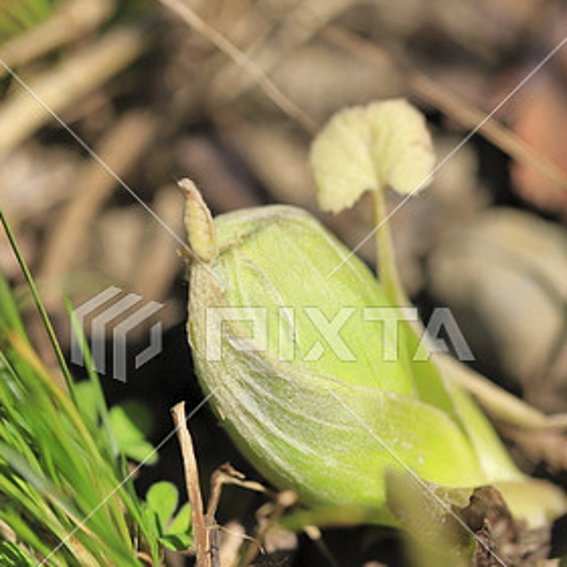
> how about the butterbur sprout at pixel (x=320, y=385), is it farther than 9 centimetres from the camera
(Y/N)
Y
> Let me know the depth of the thin dry twig at pixel (x=195, y=503). Measure in cm.
17.8 centimetres
> distance from camera to the clover-like leaf at pixel (x=371, y=152)? Measure in cm.
20.8 centimetres
